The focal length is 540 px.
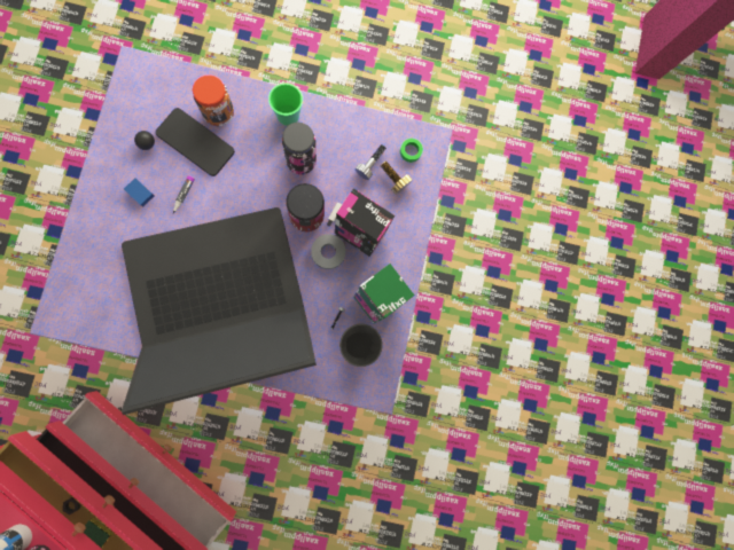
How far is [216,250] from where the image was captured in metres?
1.11

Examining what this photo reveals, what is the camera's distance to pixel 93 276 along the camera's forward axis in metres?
1.09

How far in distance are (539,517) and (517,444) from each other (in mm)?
255

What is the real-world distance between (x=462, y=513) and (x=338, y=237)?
1203 millimetres

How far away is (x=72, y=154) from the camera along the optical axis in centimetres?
189.1

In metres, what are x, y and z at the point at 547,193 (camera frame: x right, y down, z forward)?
(0.676, -0.307, 2.014)

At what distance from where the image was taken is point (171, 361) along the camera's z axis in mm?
1003

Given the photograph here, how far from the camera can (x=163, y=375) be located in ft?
3.17

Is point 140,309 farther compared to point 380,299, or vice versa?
point 140,309

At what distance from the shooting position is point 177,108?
1.15m

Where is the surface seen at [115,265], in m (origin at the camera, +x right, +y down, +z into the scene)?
(-0.514, -0.020, 1.099)

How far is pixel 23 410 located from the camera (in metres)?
1.76

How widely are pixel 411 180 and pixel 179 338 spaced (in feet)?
1.88

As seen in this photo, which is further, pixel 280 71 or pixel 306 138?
pixel 280 71

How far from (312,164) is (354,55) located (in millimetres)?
1086

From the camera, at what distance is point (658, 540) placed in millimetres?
1875

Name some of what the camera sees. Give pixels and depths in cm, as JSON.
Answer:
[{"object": "cup", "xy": [286, 103], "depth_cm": 116.4}, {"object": "laptop", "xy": [215, 308], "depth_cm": 109.1}, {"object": "box", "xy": [361, 222], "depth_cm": 97.3}]

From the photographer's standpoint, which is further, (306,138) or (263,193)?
(263,193)
